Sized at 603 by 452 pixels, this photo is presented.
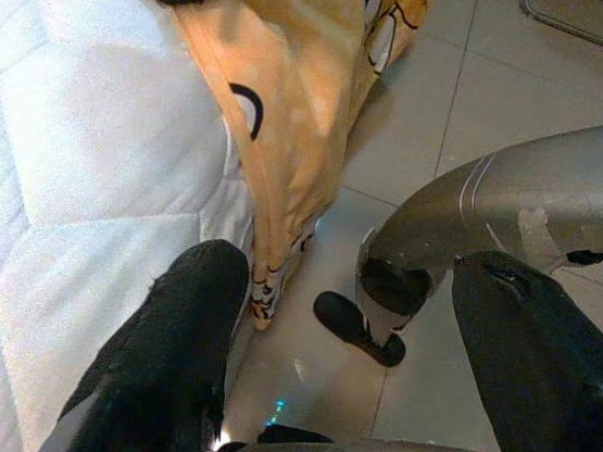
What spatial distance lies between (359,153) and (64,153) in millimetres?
752

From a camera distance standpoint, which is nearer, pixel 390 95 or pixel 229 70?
pixel 229 70

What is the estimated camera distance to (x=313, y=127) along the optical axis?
1.060ft

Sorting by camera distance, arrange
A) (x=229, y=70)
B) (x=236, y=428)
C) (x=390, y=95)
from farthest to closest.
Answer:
(x=390, y=95) > (x=236, y=428) > (x=229, y=70)

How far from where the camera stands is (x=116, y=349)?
66 millimetres

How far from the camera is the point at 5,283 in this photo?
172mm

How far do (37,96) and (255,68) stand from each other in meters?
0.118

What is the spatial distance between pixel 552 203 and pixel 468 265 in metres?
0.217

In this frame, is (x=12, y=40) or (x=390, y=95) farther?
(x=390, y=95)

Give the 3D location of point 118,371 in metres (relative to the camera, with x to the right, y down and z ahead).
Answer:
(-0.026, 0.020, 0.062)

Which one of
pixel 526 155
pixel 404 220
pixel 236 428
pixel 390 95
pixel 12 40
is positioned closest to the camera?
pixel 12 40

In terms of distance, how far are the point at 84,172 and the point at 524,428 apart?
7.66 inches

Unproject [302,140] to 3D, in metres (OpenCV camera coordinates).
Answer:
(0.001, -0.062, 0.319)

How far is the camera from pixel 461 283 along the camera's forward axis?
3.97 inches

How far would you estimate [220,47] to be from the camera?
0.250 m

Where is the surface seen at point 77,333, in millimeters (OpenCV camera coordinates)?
(-93, 44, 182)

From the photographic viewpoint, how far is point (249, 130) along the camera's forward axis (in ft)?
0.865

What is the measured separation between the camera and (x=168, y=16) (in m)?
0.240

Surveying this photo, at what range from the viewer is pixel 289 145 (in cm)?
30.7

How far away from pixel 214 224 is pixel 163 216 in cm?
3.2

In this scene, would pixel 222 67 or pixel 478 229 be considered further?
pixel 478 229

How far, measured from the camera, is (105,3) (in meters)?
0.230

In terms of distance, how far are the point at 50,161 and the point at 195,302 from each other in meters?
0.155
